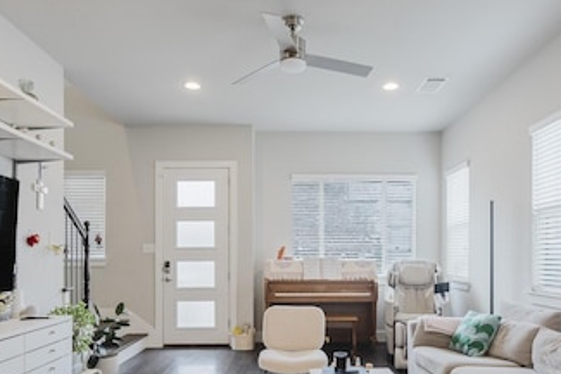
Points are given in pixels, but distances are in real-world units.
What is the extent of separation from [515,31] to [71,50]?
136 inches

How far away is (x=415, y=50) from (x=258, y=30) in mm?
1285

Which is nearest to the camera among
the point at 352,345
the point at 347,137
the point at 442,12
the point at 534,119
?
the point at 442,12

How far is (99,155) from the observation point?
600 centimetres

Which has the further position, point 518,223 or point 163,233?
point 163,233

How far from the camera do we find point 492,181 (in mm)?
4528

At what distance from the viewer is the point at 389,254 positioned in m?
6.07

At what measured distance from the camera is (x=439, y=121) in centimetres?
576

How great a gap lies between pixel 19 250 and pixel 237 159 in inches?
115

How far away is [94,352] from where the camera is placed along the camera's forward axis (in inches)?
153

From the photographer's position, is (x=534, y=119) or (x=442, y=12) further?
(x=534, y=119)

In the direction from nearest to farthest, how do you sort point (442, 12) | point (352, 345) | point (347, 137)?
point (442, 12) < point (352, 345) < point (347, 137)

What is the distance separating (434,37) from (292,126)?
274 centimetres

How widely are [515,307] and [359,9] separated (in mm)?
2574

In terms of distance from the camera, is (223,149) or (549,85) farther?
(223,149)

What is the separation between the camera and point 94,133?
19.8ft

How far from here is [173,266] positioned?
5.72 metres

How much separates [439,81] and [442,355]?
101 inches

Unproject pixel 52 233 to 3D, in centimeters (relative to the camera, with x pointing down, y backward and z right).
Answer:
(42, -388, -193)

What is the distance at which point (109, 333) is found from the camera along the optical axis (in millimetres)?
4035

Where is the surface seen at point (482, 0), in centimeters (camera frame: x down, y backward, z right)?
(-118, -307, 132)

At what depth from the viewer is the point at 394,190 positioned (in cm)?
621

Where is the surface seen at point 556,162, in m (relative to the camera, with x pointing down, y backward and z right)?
(-0.17, -3.46, 2.15)
